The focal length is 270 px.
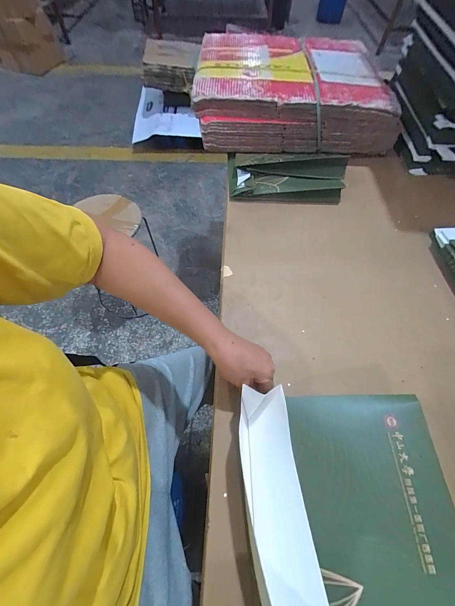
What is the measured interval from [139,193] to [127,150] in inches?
16.47

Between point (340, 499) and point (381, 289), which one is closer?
point (340, 499)

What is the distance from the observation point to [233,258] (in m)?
0.55

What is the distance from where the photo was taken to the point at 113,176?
1.69 metres

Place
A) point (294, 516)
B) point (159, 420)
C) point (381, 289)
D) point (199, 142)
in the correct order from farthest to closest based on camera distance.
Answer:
point (199, 142), point (381, 289), point (159, 420), point (294, 516)

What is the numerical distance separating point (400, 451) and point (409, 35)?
3.139 ft

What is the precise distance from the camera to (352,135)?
26.70 inches

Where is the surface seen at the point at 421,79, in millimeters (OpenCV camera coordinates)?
(482, -554, 692)

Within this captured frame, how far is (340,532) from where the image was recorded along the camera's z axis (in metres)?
0.30

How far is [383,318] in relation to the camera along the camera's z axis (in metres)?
0.48

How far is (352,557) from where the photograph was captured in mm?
291

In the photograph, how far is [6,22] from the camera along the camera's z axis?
174.3 centimetres

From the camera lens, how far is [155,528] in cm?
36.9

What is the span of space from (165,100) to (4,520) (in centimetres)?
211.2

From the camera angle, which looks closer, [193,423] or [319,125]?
[319,125]

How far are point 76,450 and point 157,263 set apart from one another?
23.4cm

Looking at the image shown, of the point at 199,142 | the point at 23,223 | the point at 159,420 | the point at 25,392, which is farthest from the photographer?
the point at 199,142

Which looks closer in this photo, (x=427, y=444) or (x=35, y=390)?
(x=35, y=390)

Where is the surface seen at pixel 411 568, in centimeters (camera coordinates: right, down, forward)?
(19.9, 28.8, 28.1)

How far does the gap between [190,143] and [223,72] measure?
115.8 cm

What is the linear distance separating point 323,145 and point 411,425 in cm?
66.3

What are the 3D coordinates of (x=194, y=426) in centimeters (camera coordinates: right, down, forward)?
(-12.9, 48.0, 100.6)

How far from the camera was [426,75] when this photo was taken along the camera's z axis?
67.6 centimetres
